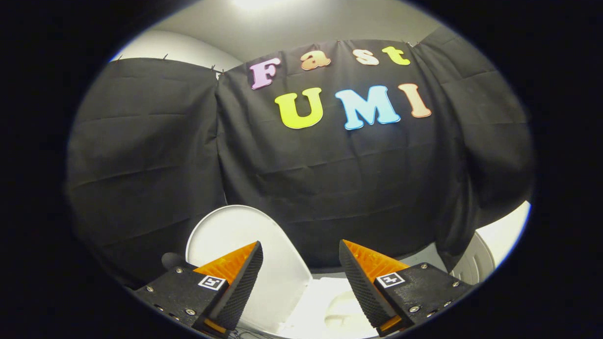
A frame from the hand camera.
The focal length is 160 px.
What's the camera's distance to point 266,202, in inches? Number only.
42.2

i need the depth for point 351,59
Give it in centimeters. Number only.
92.9

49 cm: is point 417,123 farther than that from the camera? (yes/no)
yes

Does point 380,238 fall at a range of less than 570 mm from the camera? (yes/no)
no

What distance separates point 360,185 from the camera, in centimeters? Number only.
91.5

